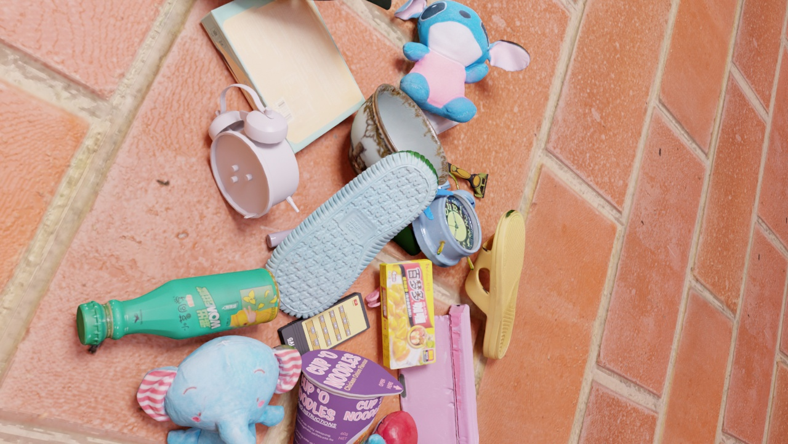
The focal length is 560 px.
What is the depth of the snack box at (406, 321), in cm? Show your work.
Edges: (406, 260), (410, 367)
Actual size ≈ 15.5 cm
Size in the image = √((410 − 406)² + (367 − 260)²) = 107 px
Depth = focal length × actual size / size in the image = 560 × 15.5 / 107 = 81.1 cm
